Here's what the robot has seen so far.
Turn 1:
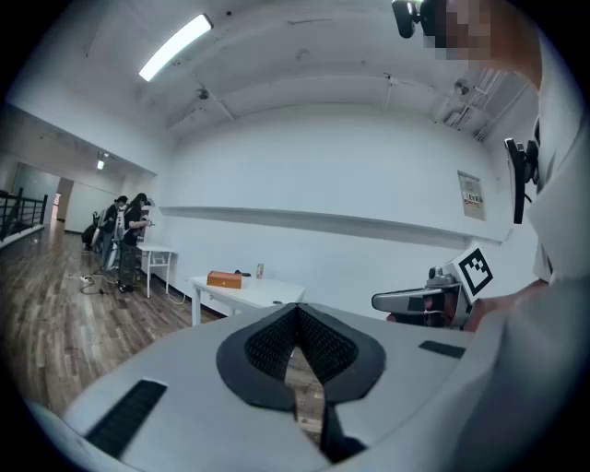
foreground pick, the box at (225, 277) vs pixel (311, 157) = The box at (225, 277).
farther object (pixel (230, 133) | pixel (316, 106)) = Pixel (230, 133).
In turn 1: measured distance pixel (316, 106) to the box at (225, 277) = 2.31m.
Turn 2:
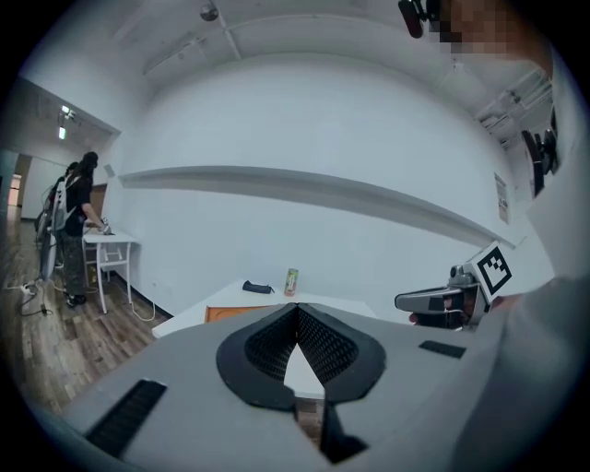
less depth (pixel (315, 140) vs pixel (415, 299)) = Pixel (415, 299).
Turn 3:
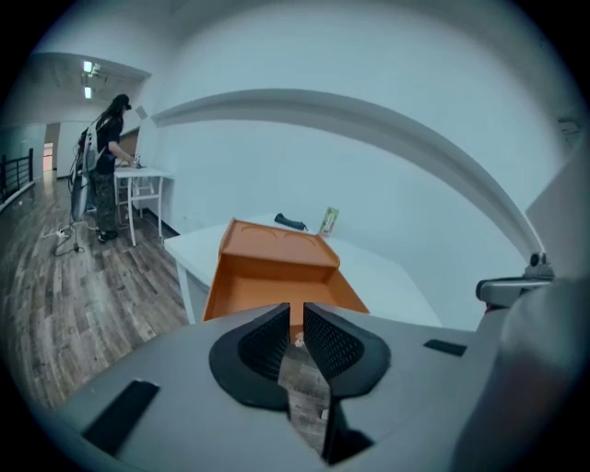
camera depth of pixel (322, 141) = 0.75m.
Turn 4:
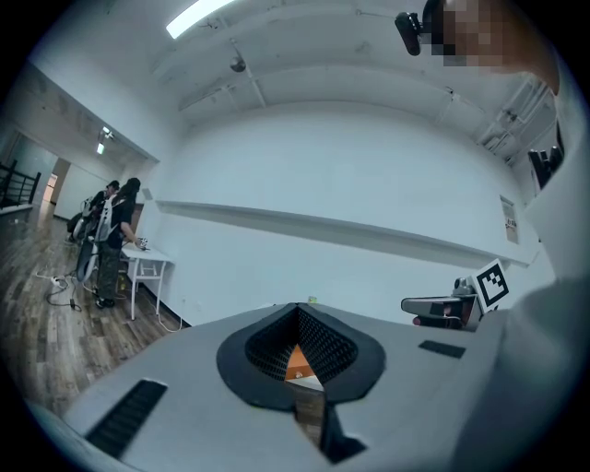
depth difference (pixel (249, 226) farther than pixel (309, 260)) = 0.19m.
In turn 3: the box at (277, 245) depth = 0.30m.
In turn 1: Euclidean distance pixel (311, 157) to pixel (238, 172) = 0.94m.
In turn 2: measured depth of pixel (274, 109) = 0.83m.
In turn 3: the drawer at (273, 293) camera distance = 0.26m.
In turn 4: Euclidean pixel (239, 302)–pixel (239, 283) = 0.19m.
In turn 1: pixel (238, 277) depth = 0.99m.
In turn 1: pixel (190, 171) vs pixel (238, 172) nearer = Pixel (238, 172).
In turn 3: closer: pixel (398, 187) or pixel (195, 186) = Pixel (398, 187).
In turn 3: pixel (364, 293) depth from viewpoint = 0.35m.
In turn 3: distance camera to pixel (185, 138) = 1.07m.
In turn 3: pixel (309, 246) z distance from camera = 0.35m.
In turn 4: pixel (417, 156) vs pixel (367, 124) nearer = Pixel (417, 156).
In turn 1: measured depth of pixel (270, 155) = 1.55m.
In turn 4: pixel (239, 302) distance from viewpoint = 1.19m.
